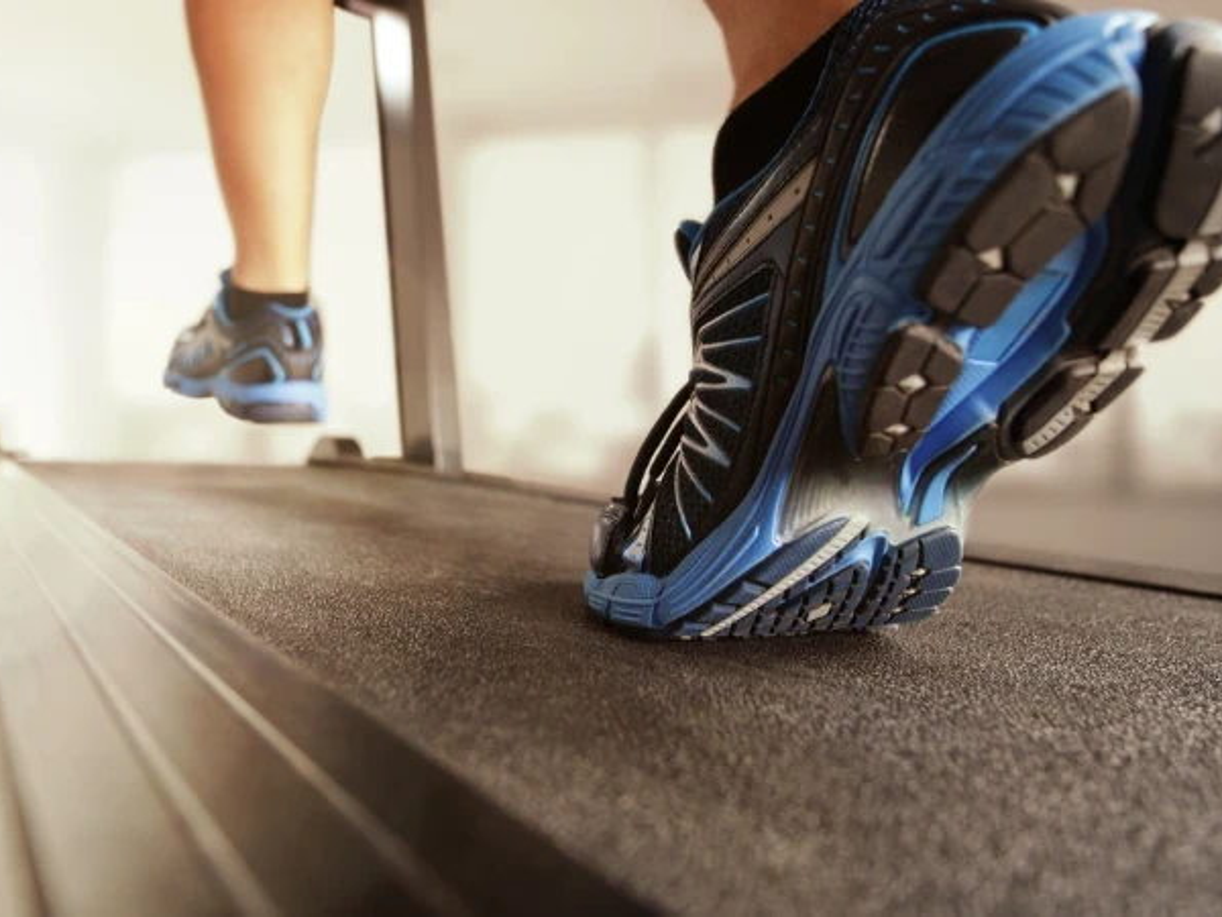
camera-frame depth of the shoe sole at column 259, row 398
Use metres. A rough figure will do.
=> roughly 1.6 m
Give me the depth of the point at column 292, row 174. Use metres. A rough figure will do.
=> roughly 1.5 m
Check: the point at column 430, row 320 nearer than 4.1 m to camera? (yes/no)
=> yes
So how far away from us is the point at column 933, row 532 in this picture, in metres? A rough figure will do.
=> roughly 0.7 m
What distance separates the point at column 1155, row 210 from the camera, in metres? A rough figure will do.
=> roughly 0.6 m
